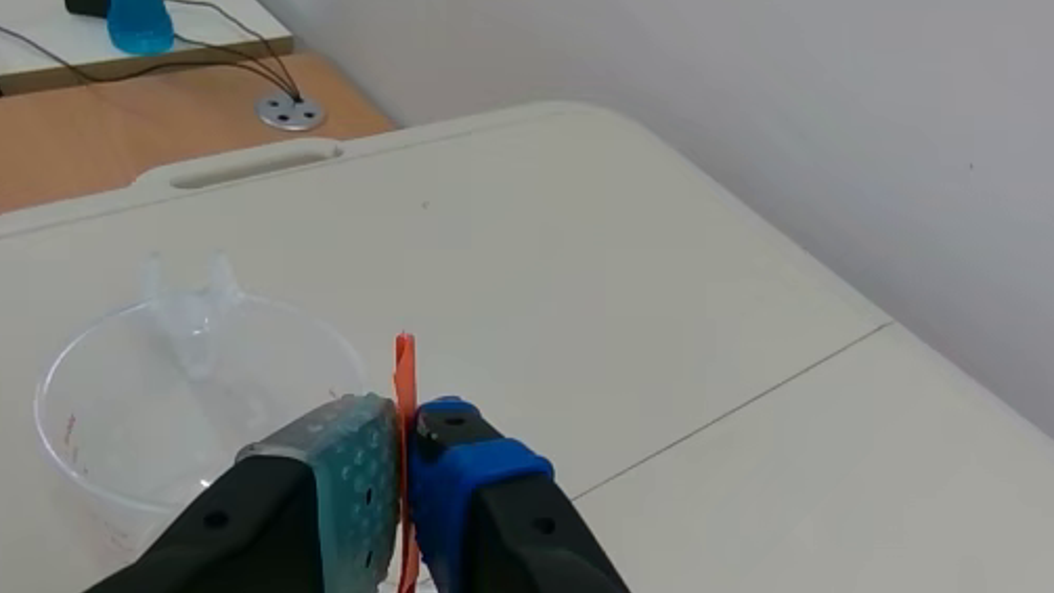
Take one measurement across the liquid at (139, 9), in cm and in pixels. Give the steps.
Real size ≈ 6.0 cm
Opposite edges: (110, 9), (166, 9)
Size in the image = 166 − 110 = 56 px
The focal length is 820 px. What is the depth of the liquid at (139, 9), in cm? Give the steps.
Distance = focal length × real size ÷ size in the image = 820 × 6.0 ÷ 56 = 87.9 cm
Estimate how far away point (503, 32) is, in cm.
75.9
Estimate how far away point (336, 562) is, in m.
0.107
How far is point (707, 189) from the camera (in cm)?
54.9
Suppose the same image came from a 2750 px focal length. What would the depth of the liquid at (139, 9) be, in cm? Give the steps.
Distance = focal length × real size ÷ size in the image = 2750 × 6.0 ÷ 56 = 294.6 cm
